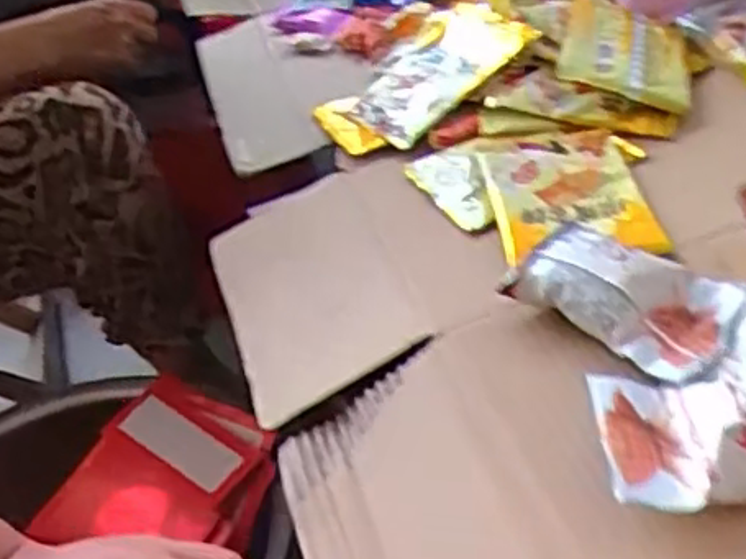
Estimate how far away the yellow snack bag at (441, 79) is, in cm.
81.9
